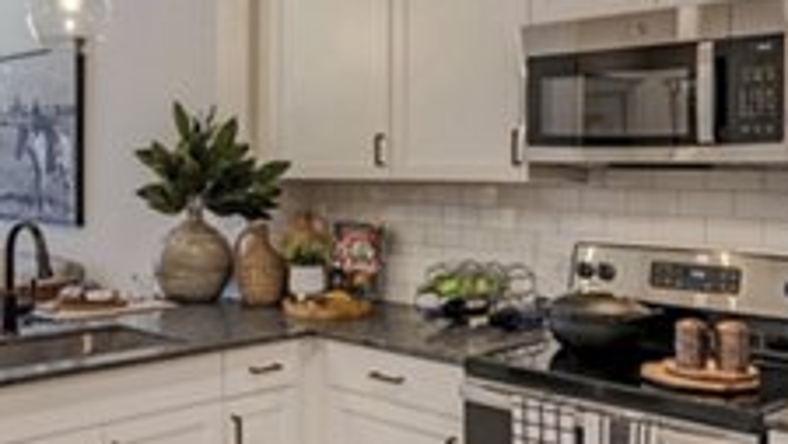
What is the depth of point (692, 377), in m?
2.236
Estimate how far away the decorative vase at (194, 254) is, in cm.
364.7
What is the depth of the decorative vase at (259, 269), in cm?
362.1
